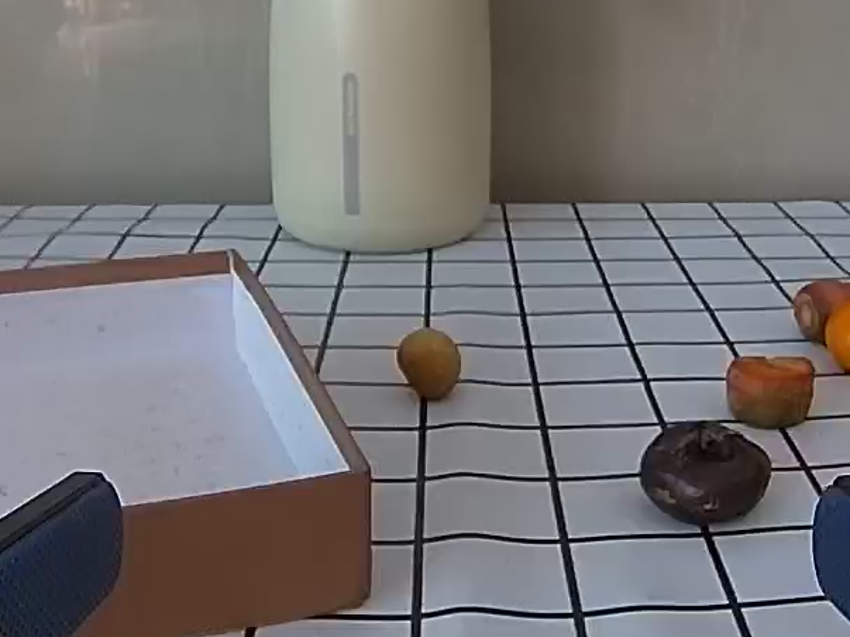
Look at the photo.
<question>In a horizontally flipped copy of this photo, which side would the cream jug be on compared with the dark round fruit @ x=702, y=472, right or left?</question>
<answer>Right</answer>
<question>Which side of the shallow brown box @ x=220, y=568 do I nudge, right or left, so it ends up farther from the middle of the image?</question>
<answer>Right</answer>
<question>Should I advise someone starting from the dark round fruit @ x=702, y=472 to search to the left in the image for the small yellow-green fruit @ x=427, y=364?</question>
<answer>Yes</answer>
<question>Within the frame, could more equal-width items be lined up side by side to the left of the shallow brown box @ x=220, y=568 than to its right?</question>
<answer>No</answer>
